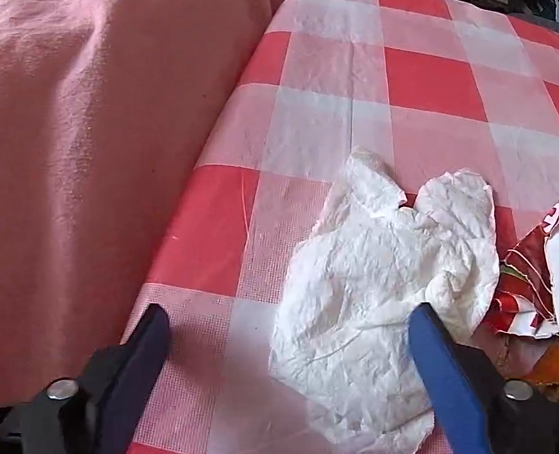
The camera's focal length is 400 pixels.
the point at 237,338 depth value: 123 mm.
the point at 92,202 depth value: 129 mm.
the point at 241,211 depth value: 149 mm.
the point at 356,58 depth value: 205 mm.
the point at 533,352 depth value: 117 mm.
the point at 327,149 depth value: 168 mm.
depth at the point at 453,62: 209 mm.
